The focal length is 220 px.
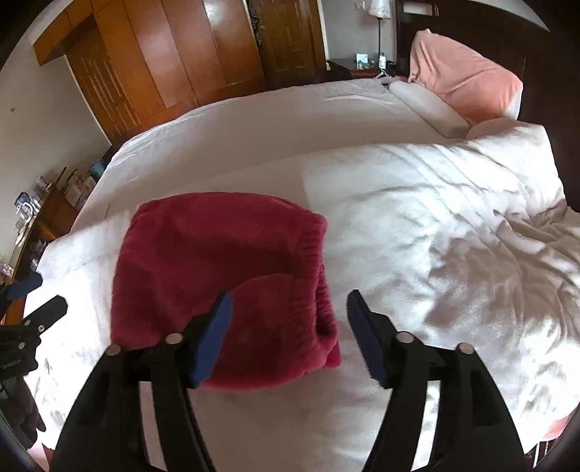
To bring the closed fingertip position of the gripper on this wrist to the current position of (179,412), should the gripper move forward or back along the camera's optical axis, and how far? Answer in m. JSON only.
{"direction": "back", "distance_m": 0.087}

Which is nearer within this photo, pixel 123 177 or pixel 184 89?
pixel 123 177

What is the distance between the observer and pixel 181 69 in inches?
66.33

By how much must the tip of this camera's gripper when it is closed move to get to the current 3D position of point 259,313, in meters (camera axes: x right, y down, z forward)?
(-0.030, 0.036, 0.079)

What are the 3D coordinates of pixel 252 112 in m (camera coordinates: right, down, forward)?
(-0.191, -0.663, 1.031)

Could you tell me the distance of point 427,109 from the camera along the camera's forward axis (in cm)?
77.3

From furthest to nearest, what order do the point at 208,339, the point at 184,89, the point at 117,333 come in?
the point at 184,89 > the point at 117,333 > the point at 208,339

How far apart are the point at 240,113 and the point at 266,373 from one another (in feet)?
3.945

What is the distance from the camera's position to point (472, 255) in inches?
11.37

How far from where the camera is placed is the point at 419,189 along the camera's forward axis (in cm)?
38.0

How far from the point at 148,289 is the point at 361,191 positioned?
38.8 centimetres

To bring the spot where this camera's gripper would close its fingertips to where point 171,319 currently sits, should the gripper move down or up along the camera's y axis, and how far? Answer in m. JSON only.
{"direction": "down", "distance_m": 0.059}

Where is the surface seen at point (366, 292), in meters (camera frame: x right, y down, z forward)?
(0.114, 0.078, 0.309)

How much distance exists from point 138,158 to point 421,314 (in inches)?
55.21

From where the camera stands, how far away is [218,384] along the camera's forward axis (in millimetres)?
181

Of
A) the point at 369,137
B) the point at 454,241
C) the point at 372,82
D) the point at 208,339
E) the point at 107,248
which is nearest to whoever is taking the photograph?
the point at 208,339

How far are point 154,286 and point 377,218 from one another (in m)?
0.364

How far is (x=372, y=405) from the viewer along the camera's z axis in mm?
206

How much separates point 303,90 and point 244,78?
4.379 feet

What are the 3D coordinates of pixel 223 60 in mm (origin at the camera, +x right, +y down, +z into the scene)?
(-701, -1889, 1742)

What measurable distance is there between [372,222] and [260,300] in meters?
0.248

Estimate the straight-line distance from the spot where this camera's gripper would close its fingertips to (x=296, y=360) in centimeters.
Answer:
7.4

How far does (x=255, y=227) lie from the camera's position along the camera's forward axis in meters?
0.248

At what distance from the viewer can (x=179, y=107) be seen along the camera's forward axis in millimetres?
2083

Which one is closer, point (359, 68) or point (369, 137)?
point (369, 137)

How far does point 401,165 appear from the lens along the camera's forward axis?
418 mm

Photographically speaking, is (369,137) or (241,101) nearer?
(369,137)
